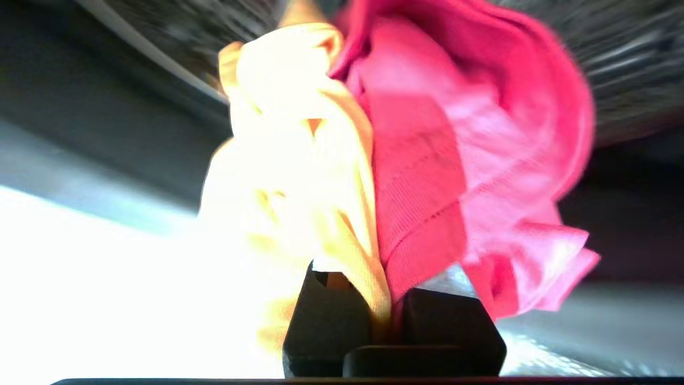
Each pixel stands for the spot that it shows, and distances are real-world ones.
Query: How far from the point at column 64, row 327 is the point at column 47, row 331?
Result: distance from the point at column 47, row 331 to the point at column 64, row 327 is roughly 31mm
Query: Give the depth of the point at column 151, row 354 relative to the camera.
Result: The camera sees the point at column 151, row 354 at a depth of 600mm.
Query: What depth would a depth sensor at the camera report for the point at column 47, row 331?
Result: The point at column 47, row 331 sits 614mm from the camera.
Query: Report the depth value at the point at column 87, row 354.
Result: Seen from the camera, the point at column 87, row 354 lies at a depth of 604mm.
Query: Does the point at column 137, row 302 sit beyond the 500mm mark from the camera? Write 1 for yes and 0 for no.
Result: 1
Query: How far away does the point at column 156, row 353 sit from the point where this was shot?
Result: The camera sees the point at column 156, row 353 at a depth of 603mm.
